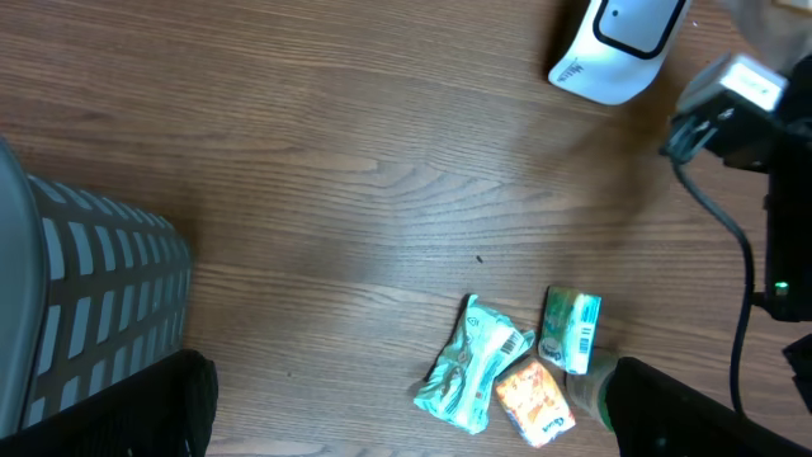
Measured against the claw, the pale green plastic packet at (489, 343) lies right.
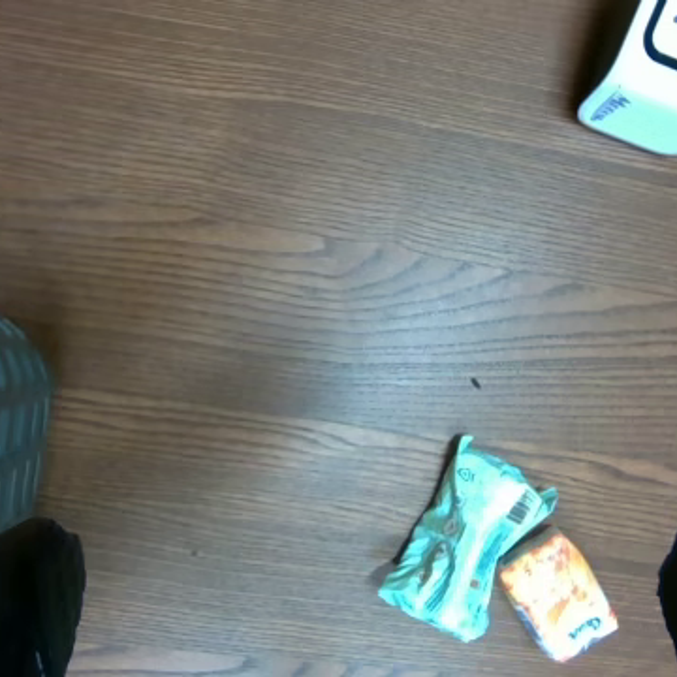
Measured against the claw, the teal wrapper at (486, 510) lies right.
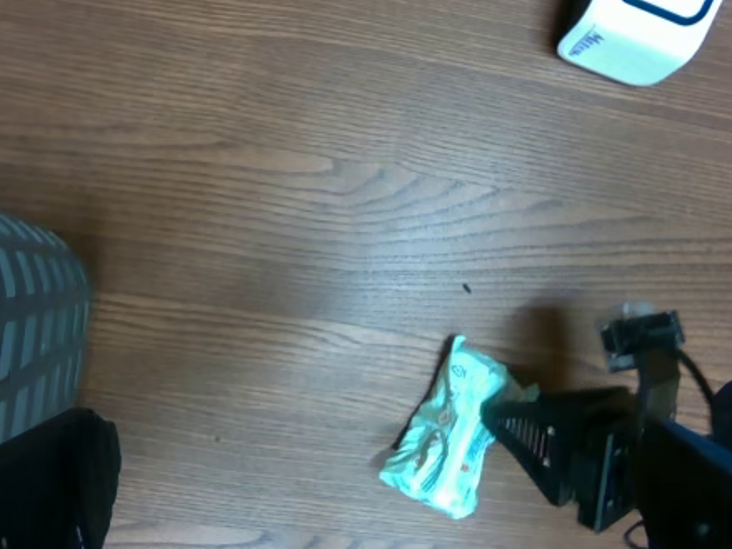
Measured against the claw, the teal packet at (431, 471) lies right.
